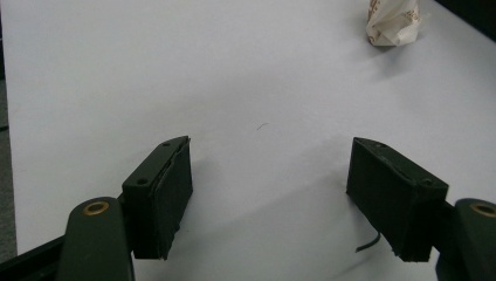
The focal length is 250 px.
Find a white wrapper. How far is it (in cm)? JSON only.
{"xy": [393, 26], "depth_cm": 12.9}
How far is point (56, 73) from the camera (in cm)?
13.2
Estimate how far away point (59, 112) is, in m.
0.122
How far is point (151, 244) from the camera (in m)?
0.066
